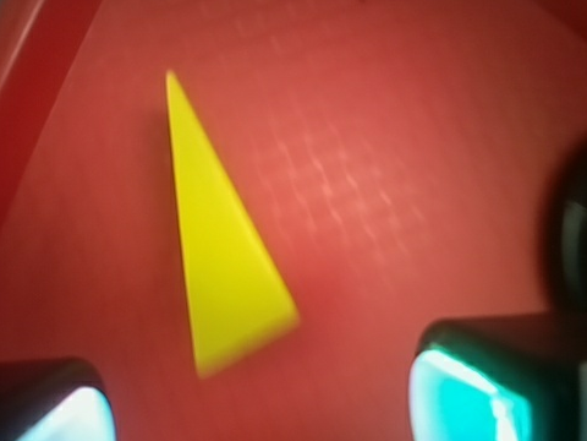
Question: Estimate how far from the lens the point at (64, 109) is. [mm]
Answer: 108

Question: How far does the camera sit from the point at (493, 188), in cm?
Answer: 13.3

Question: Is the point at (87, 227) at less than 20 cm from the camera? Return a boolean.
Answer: true

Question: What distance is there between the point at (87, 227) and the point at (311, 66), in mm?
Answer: 80

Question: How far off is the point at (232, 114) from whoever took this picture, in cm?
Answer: 11.8

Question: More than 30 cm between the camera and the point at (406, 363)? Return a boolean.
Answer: false

